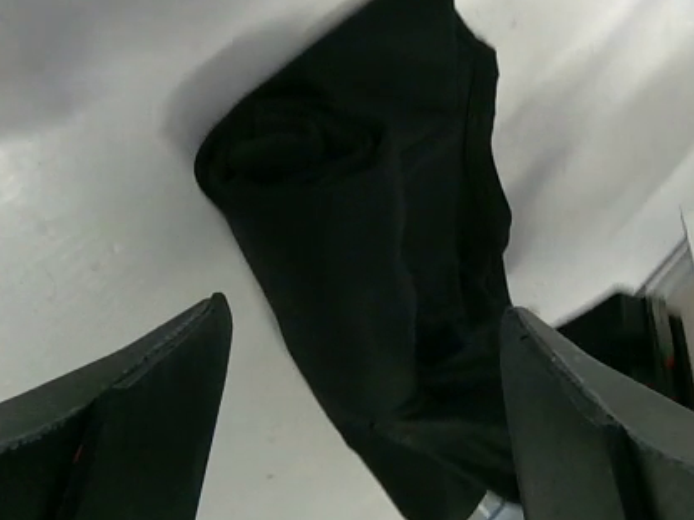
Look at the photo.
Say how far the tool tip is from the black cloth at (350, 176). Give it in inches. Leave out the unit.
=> 2.8
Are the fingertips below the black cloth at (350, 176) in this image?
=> yes
